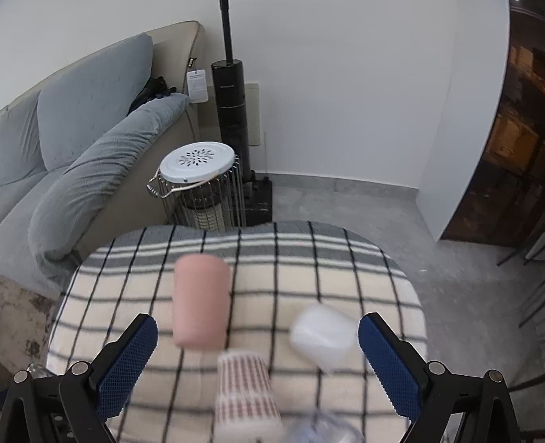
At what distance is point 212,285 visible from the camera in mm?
267

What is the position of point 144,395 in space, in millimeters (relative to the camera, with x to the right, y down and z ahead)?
(-153, 207, 213)

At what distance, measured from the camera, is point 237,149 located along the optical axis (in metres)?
0.944

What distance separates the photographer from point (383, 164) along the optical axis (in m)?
1.199

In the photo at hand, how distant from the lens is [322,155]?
3.954ft

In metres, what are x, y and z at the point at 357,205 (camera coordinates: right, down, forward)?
(0.445, -0.091, 1.245)

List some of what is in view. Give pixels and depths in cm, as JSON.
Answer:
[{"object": "red-patterned paper cup", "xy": [244, 397], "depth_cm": 18.0}, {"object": "grey sofa", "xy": [54, 163], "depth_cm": 84.0}, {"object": "pink cup", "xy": [201, 301], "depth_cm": 25.2}, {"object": "white lid", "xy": [197, 162], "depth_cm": 52.7}, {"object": "white cup", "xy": [324, 341], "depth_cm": 22.2}, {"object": "upright vacuum", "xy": [230, 91], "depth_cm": 76.2}]

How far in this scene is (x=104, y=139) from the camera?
1.565ft

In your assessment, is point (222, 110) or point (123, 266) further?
point (222, 110)

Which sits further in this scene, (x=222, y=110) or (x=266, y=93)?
(x=266, y=93)

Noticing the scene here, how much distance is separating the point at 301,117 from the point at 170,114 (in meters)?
0.617

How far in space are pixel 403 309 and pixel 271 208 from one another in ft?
2.820

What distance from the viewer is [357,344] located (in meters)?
0.272

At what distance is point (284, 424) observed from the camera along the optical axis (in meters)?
0.201

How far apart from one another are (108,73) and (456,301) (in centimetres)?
169.5

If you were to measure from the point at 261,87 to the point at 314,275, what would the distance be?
3.069ft

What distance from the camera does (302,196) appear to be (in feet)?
4.183

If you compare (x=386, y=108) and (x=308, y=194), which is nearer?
(x=386, y=108)
